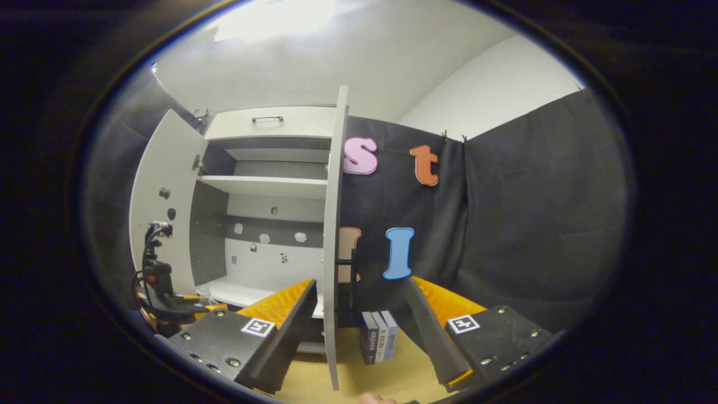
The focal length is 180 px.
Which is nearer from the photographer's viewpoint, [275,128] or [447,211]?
[275,128]

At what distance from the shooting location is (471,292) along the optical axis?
28.81 inches

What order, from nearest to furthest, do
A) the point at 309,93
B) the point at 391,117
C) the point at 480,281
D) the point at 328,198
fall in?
the point at 328,198, the point at 480,281, the point at 309,93, the point at 391,117

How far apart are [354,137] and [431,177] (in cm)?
48.9

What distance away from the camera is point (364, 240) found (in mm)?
838

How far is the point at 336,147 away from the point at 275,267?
2.173ft

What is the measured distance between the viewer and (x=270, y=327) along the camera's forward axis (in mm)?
64

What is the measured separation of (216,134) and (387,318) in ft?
3.20

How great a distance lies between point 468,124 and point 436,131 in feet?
1.31

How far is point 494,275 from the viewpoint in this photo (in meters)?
0.64

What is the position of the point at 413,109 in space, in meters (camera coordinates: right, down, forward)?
(0.674, -1.359, 1.866)

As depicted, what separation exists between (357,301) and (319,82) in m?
2.22

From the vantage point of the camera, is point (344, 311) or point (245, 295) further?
point (344, 311)

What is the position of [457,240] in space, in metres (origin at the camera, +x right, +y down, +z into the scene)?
(0.547, 0.223, 0.879)

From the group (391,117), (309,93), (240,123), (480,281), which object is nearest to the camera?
(240,123)

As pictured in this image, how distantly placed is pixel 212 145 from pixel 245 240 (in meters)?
0.47

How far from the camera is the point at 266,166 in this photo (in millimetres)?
718

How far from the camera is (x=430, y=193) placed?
36.28 inches

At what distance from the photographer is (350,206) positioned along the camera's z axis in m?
0.84

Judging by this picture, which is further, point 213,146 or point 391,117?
point 391,117

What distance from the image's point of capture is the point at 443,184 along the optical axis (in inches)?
36.41

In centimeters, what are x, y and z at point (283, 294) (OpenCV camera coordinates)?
(-5.9, 7.8, 11.5)

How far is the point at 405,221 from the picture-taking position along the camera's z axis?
0.88 metres
